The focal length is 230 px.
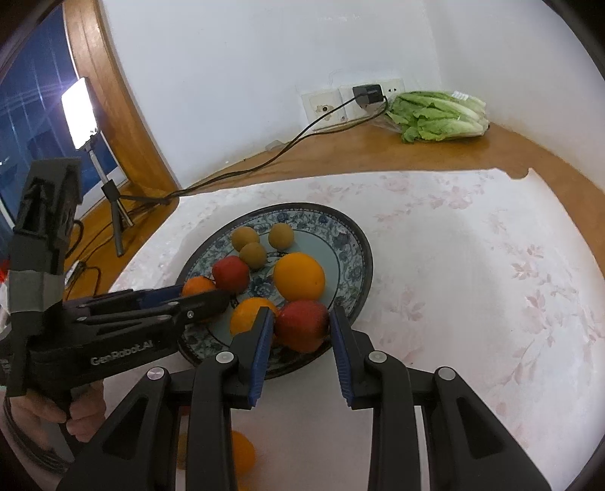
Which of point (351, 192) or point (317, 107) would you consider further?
point (317, 107)

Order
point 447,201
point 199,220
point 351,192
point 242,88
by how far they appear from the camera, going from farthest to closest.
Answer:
point 242,88 → point 199,220 → point 351,192 → point 447,201

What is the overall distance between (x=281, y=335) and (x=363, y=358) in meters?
0.053

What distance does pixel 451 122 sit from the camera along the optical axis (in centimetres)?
28.5

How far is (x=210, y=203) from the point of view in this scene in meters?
0.345

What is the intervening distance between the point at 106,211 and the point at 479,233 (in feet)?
2.323

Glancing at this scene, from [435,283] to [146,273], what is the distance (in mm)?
326

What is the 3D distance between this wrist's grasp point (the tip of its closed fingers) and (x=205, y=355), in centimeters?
8.0

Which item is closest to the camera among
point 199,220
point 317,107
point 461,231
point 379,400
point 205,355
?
point 379,400

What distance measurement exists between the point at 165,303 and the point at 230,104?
443 millimetres

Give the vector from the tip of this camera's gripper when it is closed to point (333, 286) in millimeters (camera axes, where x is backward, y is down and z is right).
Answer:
(-38, -12, 22)

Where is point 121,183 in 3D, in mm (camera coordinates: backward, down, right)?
(-411, -167, -429)

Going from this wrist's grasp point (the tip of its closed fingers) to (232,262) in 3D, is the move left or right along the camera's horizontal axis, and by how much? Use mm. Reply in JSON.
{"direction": "left", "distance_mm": 56}

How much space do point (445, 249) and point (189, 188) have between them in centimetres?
47.2

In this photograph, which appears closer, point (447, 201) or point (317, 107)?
point (447, 201)

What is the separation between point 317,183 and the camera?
0.288 meters

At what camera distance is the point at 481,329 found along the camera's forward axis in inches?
4.33

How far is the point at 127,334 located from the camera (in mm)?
76

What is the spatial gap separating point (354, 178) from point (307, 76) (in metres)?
0.318

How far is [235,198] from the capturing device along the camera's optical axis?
0.330 m

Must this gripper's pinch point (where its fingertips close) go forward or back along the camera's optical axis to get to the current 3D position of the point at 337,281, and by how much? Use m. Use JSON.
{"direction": "forward", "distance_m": 0.039}

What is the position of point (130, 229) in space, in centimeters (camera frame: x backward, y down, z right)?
(-43.0, -5.5, -39.7)

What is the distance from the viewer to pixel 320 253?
0.194 metres

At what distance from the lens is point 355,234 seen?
181 millimetres

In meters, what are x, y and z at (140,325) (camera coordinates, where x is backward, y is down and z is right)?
(-0.086, 0.033, -0.076)

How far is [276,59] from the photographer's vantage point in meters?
0.358
